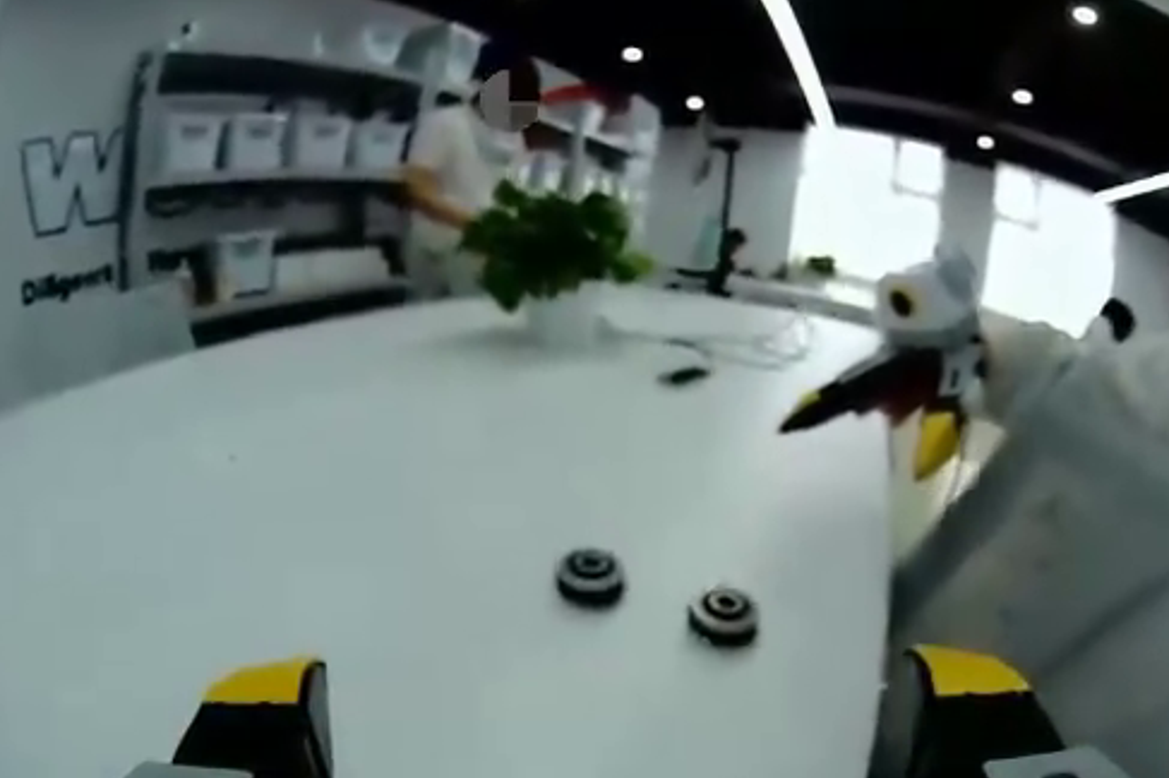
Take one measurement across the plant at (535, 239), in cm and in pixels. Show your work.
Real size ≈ 28.0 cm
Edge pixels: (478, 254), (628, 217)
Size in pixels = √((628 − 478)² + (254 − 217)²) = 154 px
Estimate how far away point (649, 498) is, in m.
0.437
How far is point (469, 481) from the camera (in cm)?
43.9
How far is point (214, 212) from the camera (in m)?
1.788
